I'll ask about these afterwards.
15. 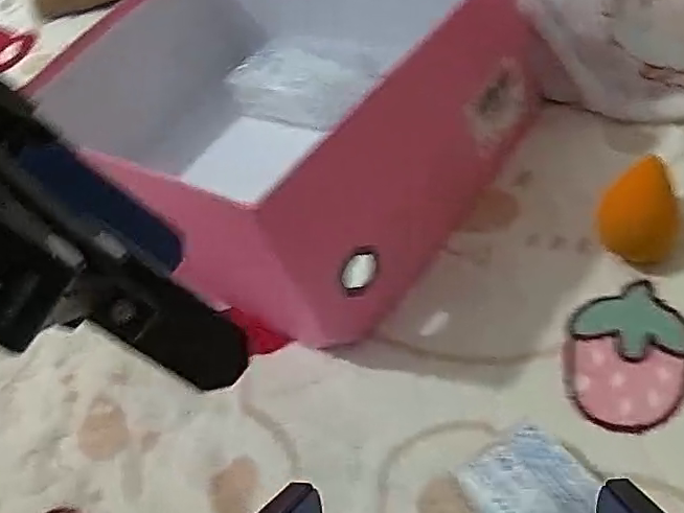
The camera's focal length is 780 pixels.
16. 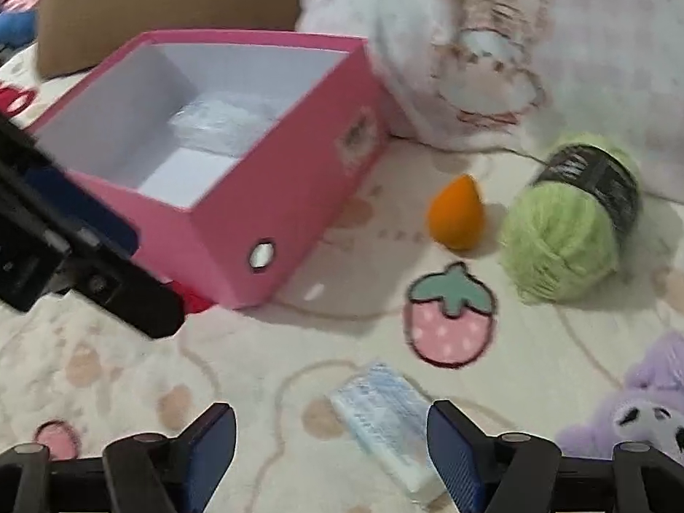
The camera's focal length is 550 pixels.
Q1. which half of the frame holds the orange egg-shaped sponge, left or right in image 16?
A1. right

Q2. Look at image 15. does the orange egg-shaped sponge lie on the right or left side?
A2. right

